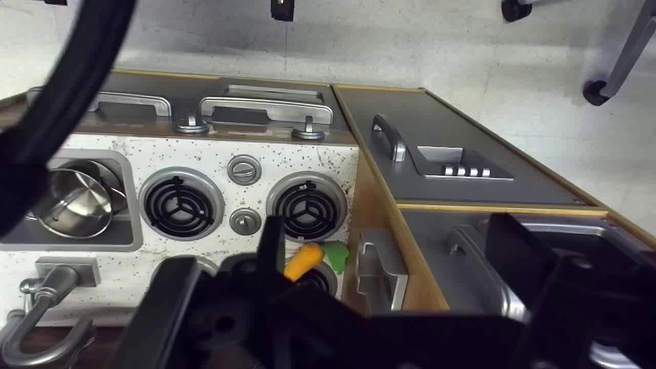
(1) Tell me how wide the burner at pixel 181,198 is. Use m.
Solution: 0.128 m
